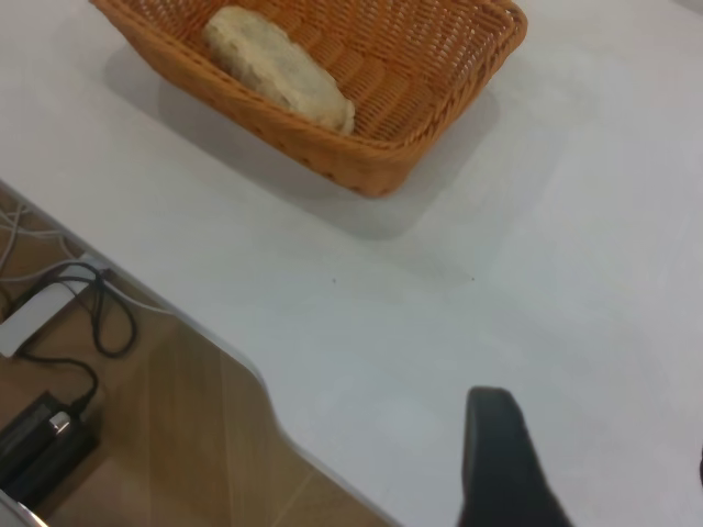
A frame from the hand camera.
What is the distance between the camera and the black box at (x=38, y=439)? 1.277 m.
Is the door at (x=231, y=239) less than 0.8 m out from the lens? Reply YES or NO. I can't spot any door.
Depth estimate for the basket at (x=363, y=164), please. 0.445 m.
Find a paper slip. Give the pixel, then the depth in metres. This photo doesn't show any paper slip.
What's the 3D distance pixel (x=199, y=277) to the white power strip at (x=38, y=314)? 1.127 m.
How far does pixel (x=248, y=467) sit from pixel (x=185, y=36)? 0.952 m.
